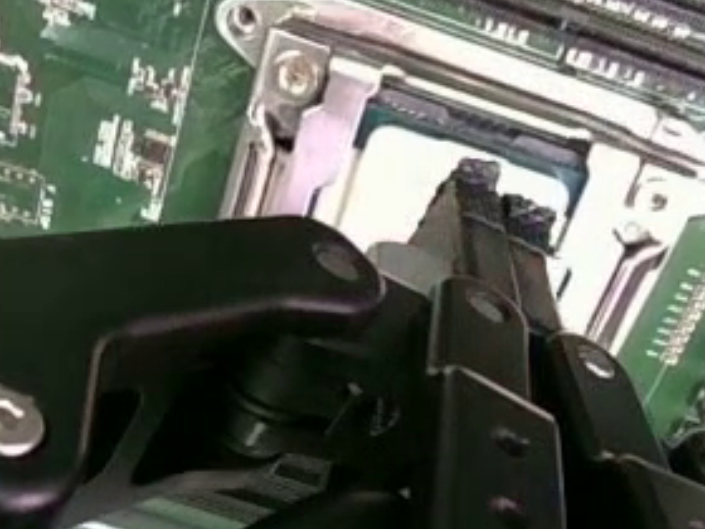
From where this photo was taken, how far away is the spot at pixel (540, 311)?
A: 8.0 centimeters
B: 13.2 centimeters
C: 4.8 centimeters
B
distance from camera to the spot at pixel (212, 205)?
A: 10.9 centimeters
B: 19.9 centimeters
B
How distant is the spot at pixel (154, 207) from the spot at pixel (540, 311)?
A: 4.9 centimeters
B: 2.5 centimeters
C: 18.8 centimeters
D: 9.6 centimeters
D
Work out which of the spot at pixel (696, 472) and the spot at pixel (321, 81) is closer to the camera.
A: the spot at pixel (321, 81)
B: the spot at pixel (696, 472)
B
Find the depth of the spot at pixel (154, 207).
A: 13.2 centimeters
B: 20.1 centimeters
B
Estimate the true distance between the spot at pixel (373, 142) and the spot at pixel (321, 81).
1.4 centimeters
